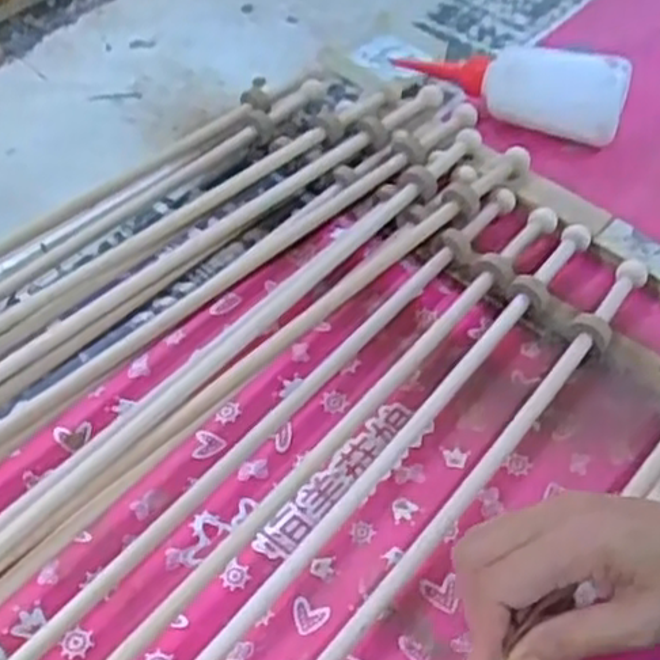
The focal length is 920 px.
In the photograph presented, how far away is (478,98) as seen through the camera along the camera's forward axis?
72.0 centimetres

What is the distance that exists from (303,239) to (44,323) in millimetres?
176

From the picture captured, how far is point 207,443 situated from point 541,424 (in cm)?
19.4

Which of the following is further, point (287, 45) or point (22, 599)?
point (287, 45)

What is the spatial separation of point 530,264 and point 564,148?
106 mm

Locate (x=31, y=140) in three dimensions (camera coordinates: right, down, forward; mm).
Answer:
(-223, -141, 687)

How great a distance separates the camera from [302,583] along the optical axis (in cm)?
46.9

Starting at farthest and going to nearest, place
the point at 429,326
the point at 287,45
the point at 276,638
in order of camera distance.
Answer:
the point at 287,45, the point at 429,326, the point at 276,638

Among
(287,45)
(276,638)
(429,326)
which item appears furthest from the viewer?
(287,45)

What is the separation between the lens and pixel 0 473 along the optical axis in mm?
507

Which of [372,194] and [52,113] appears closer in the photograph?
[372,194]

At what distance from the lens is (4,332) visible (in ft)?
1.812

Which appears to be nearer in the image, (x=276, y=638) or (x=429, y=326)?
(x=276, y=638)

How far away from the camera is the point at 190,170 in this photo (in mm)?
664

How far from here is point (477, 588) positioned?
0.406 m

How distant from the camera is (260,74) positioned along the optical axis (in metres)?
0.749

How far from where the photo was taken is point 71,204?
2.170 ft

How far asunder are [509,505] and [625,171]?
30.2cm

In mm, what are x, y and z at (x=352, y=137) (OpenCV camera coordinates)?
(15, -134, 654)

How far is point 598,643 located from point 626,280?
266 millimetres

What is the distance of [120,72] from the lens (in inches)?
29.82

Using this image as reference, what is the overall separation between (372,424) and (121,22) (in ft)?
1.504

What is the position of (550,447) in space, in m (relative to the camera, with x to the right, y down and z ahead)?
(0.126, 0.068, 0.529)
